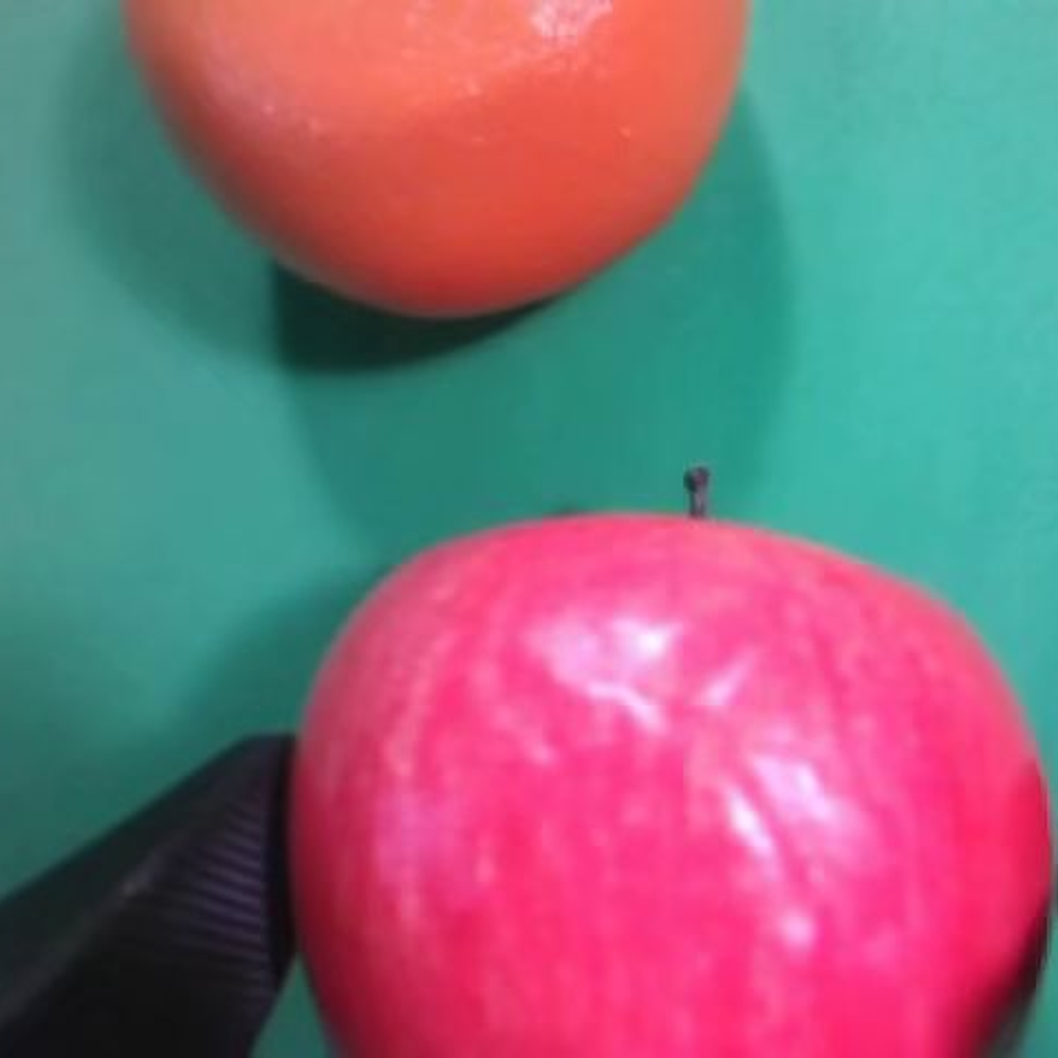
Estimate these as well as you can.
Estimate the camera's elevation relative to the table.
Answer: 0.156 m.
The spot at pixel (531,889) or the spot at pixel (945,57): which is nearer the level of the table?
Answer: The spot at pixel (945,57).
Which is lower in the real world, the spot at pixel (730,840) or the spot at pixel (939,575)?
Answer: The spot at pixel (939,575).
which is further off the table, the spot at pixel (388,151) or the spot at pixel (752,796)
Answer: The spot at pixel (752,796).
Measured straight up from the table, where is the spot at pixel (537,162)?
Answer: 0.044 m.
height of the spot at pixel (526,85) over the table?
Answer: 0.049 m.
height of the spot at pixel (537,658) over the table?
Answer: 0.067 m.
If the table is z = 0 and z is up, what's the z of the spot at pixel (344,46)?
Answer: 0.054 m.
